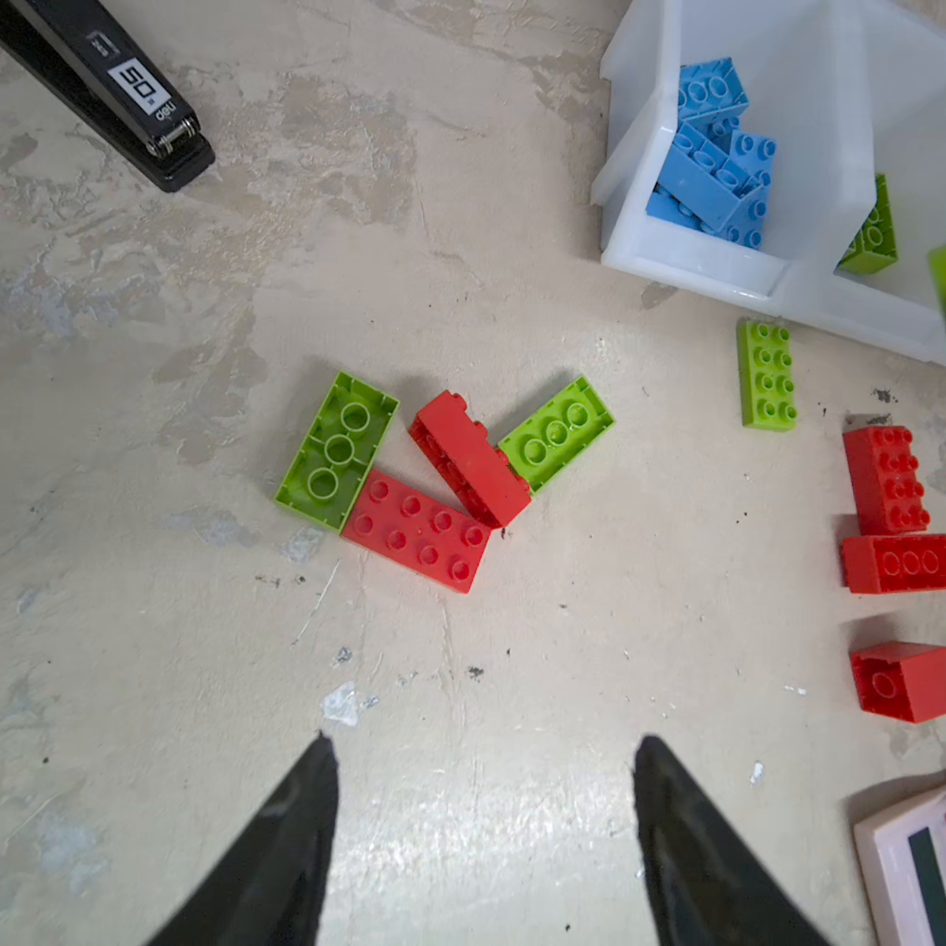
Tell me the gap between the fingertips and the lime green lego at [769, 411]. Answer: 29.9 centimeters away.
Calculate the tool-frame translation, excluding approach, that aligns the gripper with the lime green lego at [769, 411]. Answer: In the gripper's own frame, pointing the fingers straight at the lime green lego at [769, 411] calls for a shift of 17.8 centimeters to the right and 3.4 centimeters down.
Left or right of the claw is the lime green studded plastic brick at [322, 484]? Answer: Left, I think.
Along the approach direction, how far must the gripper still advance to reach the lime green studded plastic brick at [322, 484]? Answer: 14.8 centimeters ahead.
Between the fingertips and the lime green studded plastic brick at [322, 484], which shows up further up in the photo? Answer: The lime green studded plastic brick at [322, 484] is further up in the photo.
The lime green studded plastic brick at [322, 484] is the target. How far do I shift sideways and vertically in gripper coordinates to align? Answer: Move the gripper 7.1 centimeters to the left and 3.0 centimeters down.
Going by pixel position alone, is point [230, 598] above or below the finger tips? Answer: Point [230, 598] appears above the finger tips in the camera image.
